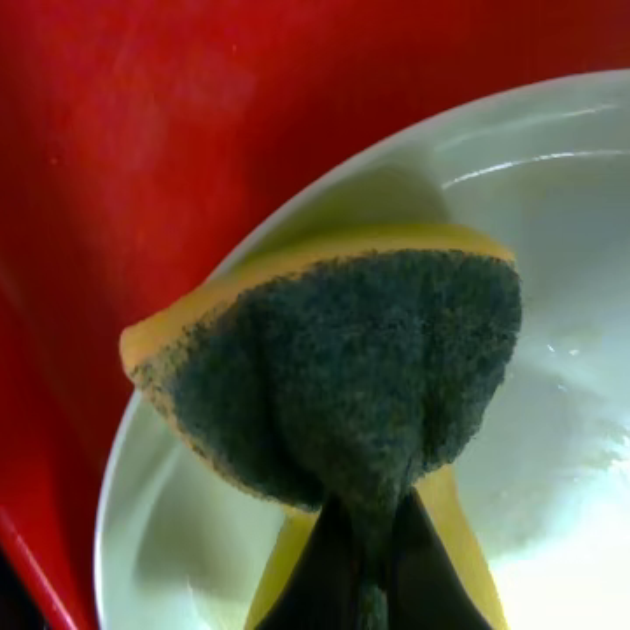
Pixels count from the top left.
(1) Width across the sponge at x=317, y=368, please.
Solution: around 48 mm
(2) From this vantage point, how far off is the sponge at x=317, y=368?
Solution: around 87 mm
